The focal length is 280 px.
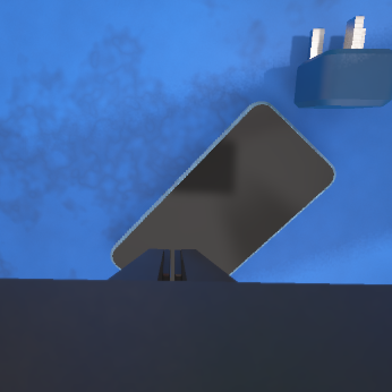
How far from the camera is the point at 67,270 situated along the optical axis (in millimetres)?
207

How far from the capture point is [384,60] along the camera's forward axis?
13.5 cm

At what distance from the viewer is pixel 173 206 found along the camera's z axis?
0.614 feet

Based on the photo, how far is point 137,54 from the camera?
0.167 metres

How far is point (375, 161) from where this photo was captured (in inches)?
7.57

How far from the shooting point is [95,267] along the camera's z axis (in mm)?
207

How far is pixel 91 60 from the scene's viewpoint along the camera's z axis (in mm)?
167

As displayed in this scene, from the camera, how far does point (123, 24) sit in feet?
0.530
